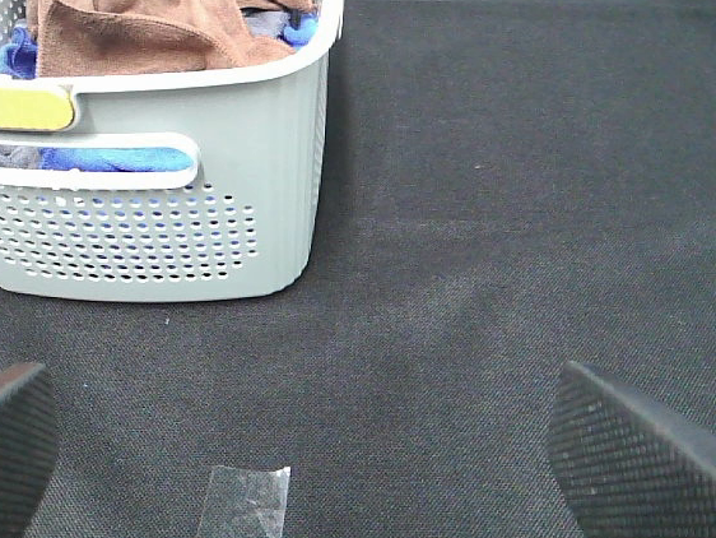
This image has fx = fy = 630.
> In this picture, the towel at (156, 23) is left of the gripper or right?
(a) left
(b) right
(a) left
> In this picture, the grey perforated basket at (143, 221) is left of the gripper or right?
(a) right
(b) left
(b) left
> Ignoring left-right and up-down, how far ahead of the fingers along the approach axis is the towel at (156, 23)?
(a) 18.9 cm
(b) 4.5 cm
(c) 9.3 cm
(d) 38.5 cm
(d) 38.5 cm
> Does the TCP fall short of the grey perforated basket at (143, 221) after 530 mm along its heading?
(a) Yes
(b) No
(b) No
